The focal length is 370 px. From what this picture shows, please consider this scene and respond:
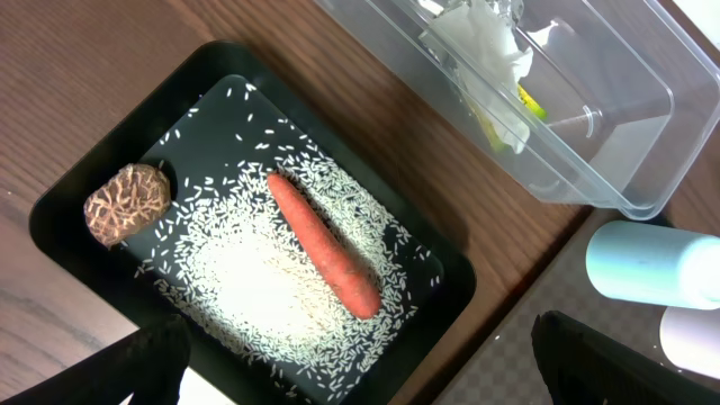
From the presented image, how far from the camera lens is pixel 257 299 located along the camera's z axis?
0.291 meters

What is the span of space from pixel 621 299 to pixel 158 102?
44.4 cm

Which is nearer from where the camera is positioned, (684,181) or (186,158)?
(186,158)

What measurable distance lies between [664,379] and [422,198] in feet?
0.867

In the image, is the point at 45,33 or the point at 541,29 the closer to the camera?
the point at 45,33

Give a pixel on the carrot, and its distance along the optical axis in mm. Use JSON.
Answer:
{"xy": [324, 259], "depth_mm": 278}

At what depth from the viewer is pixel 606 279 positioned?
33.5 cm

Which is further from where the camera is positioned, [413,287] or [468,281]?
[413,287]

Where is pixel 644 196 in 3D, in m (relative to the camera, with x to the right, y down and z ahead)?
(0.202, -0.005, 0.258)

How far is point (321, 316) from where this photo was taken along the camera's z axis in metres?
0.301

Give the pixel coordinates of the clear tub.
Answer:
[630, 146]

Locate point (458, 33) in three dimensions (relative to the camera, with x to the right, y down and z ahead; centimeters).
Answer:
(8.0, -14.1, 30.0)

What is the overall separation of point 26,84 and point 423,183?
0.312 meters

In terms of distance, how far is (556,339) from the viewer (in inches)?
3.40

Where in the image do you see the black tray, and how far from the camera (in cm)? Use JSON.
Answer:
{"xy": [214, 78], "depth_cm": 28.2}

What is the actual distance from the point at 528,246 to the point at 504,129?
0.433 ft

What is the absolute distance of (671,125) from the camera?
0.288m

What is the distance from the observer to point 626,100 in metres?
0.326

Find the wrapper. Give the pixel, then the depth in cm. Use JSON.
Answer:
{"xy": [486, 47], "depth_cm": 29.2}

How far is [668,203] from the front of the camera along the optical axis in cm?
37.3

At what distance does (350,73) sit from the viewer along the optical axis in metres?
0.311
